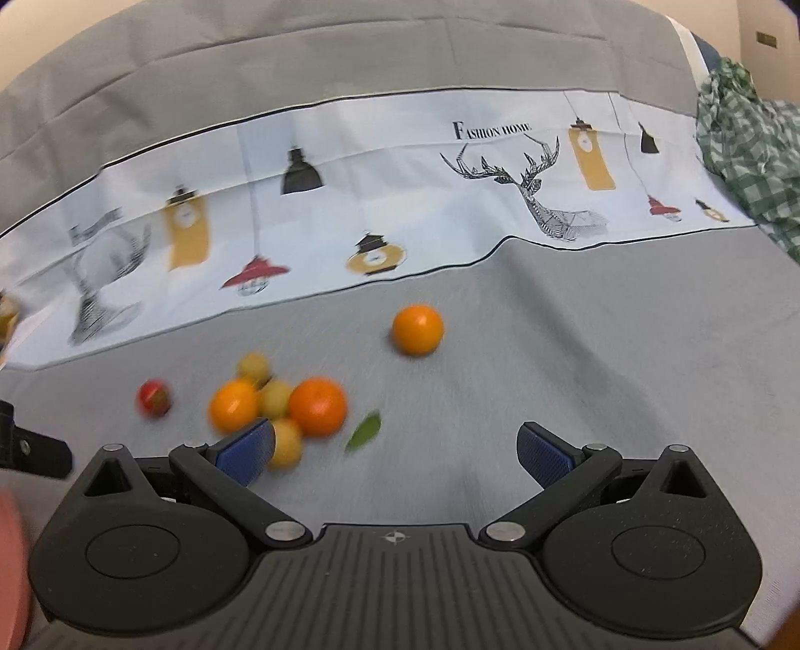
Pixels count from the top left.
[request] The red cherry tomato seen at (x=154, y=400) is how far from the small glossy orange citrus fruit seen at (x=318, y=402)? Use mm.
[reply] About 147mm.
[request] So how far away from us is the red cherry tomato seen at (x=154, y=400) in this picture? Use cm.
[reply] About 25.0cm.
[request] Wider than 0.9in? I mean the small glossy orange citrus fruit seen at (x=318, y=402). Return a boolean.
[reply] True
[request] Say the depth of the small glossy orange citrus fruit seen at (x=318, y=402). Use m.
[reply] About 0.226m.
